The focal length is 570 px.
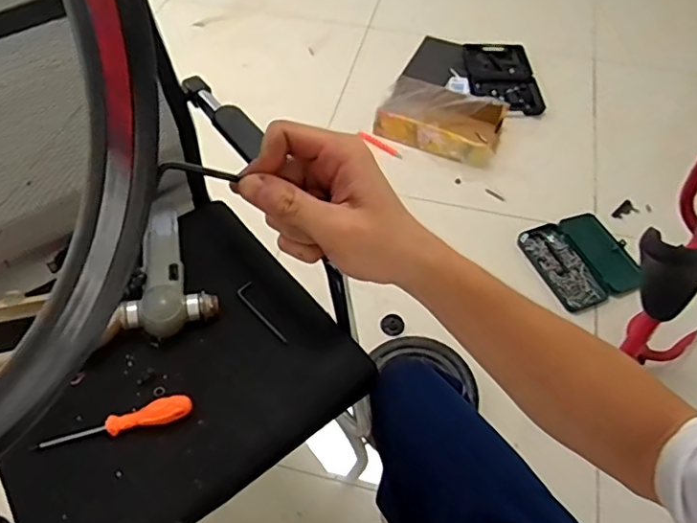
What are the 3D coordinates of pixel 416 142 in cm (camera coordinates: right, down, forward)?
(19.6, -34.4, 165.7)

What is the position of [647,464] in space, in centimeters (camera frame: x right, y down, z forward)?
(19.8, 13.4, 38.1)

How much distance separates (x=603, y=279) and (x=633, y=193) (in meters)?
0.714

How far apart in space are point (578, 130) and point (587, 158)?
8.9 cm

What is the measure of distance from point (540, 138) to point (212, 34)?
1189 mm

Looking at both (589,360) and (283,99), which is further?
(283,99)

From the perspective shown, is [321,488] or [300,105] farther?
[300,105]

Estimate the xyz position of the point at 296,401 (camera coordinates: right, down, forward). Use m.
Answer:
(-0.070, 0.186, 0.752)

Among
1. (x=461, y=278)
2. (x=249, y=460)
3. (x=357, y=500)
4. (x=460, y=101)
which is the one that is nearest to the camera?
(x=461, y=278)

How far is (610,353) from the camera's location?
0.384 meters

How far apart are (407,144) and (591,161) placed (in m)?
0.521

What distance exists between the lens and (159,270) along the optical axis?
2.803 feet

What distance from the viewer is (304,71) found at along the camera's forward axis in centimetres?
201.1

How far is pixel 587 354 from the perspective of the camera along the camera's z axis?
37.7 centimetres

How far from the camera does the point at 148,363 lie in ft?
2.590

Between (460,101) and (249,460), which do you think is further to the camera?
(460,101)

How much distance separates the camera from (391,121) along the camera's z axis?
1.670 meters

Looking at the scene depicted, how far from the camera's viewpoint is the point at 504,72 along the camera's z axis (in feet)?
6.145

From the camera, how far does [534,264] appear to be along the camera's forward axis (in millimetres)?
1435

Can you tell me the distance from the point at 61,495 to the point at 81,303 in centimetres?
50.2

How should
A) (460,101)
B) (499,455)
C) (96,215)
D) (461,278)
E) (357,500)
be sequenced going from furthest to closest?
(460,101) → (357,500) → (499,455) → (461,278) → (96,215)

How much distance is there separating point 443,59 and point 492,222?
714 millimetres

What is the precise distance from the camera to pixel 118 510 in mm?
664
